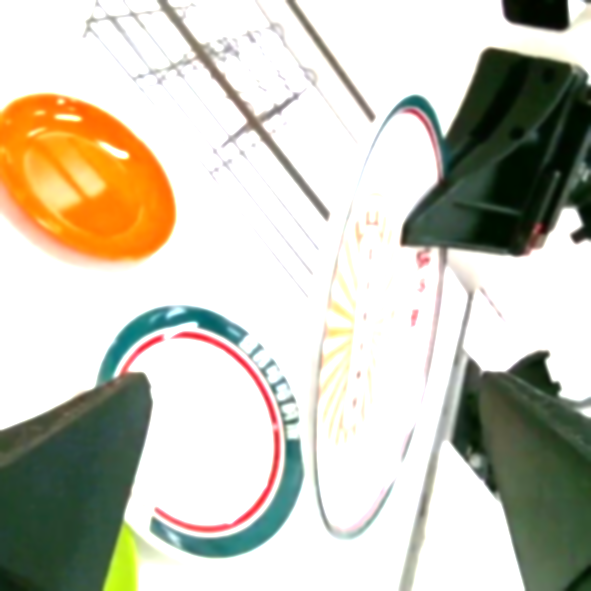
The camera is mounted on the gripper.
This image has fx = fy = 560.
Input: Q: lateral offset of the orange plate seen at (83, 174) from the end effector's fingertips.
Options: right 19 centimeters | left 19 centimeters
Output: left 19 centimeters
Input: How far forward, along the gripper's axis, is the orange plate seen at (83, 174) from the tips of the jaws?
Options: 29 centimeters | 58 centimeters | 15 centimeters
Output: 29 centimeters
